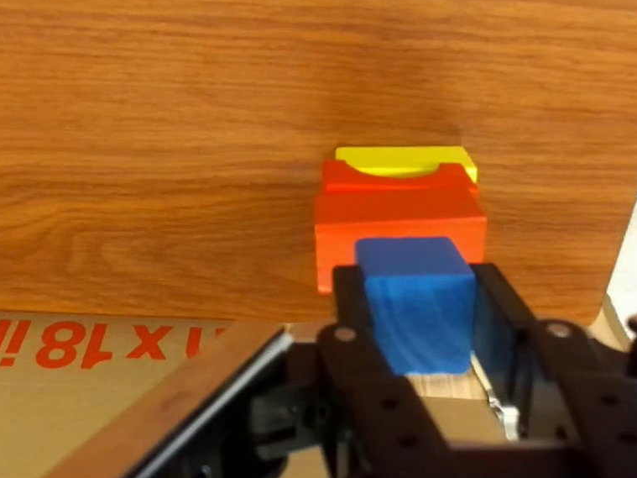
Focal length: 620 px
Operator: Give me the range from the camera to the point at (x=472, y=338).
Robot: approximately 16 cm
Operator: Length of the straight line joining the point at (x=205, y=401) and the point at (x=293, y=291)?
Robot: approximately 23 cm
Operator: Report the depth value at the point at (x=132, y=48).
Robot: approximately 27 cm
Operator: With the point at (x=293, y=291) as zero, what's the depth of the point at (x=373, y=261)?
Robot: approximately -16 cm
